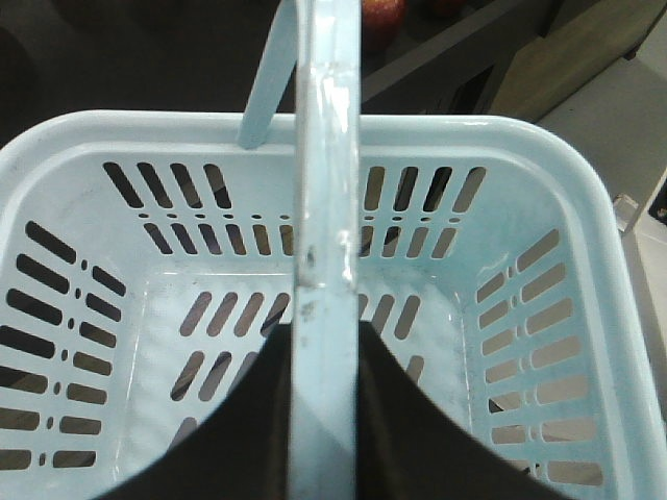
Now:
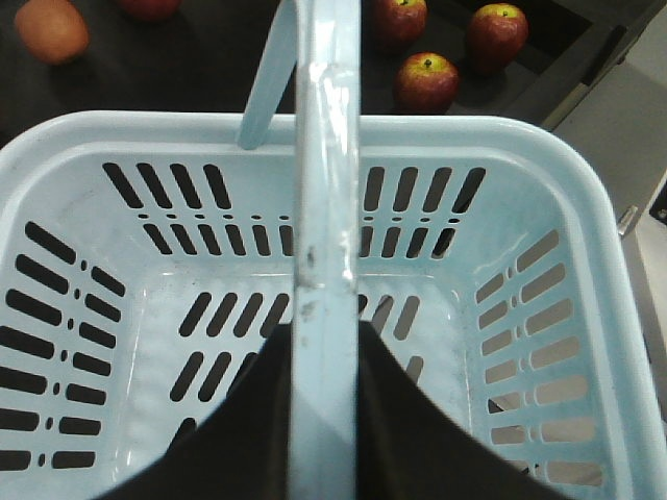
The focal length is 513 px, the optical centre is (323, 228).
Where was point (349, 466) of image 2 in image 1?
moved
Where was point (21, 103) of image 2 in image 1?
[39, 20]
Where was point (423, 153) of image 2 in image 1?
moved
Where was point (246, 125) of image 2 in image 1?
moved
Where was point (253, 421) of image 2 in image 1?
on the gripper
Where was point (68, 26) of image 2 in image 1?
out of view
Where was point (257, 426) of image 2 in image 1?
on the gripper
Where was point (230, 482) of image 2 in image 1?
on the gripper
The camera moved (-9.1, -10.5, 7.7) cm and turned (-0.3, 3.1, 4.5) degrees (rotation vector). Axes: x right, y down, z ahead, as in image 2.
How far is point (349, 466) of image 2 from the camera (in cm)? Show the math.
Same point in image 1: it moved, so can't triangulate
Estimated depth ≈ 9.2 cm
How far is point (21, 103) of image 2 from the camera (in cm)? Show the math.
Same point in image 1: (39, 20)
Lens distortion: small
With the camera's turn undone = (39, 20) rotated by (0.3, -3.1, -4.5) degrees = (-15, 35)
Shift in y = 35 - 103 = -68 px
Pixels from centre = 35 - 228 = -193 px
Depth = (focal length * move down - pixels from centre * move ahead) / shift = (513 * (-10.5) - (-193) * 7.7) / (-68) = (-5386.5 - (-1486.1)) / (-68) = -3900.4 / (-68) = 57.4 cm
